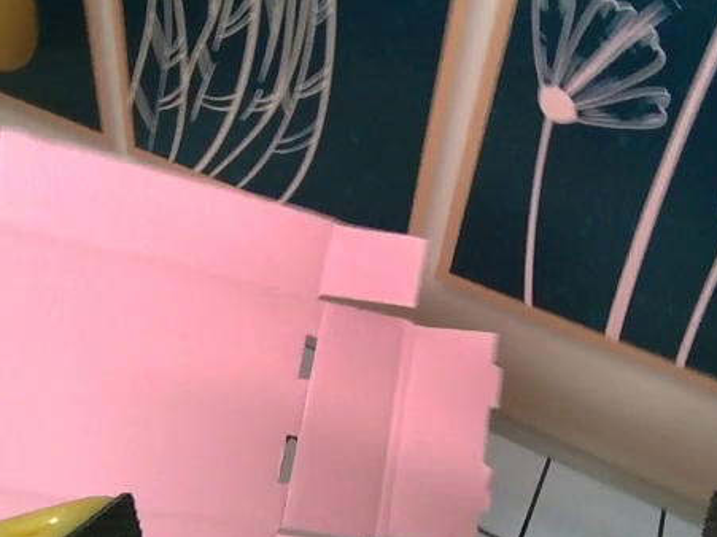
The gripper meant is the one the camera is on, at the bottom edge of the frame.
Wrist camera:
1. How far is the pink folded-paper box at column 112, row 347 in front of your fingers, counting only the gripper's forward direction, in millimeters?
149 mm.
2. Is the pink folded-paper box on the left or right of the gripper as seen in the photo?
Left.
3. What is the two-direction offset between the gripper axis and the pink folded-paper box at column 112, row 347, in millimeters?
122 mm left and 59 mm down.
